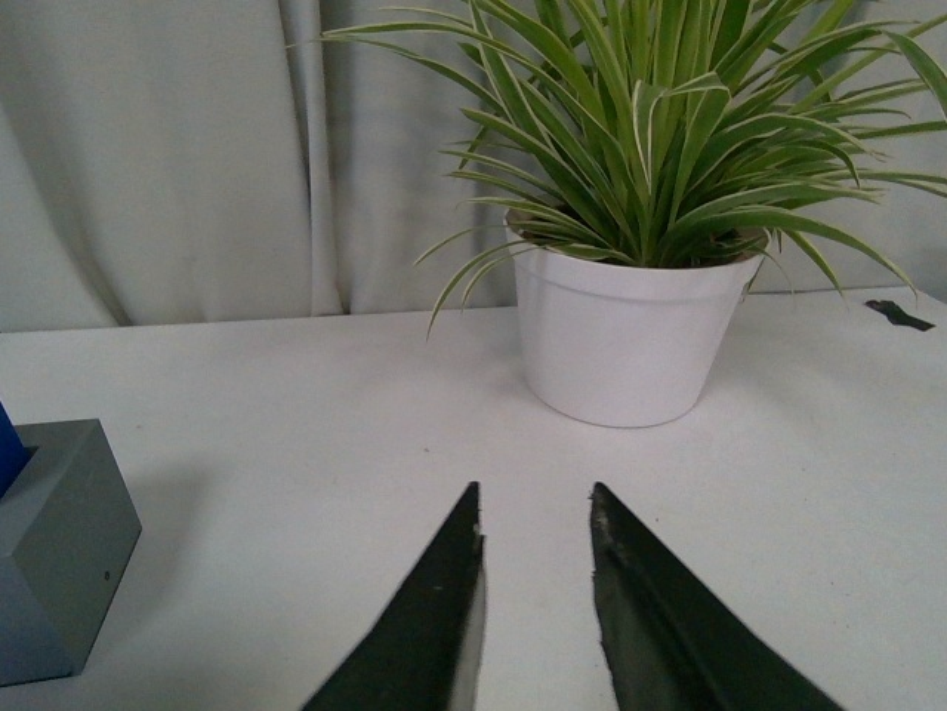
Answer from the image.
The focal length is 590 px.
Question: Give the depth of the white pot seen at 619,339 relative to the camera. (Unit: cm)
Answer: 38.2 cm

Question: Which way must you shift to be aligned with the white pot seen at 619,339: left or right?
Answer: right

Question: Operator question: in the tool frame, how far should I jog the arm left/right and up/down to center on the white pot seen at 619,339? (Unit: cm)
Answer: right 8.5 cm / down 10.9 cm

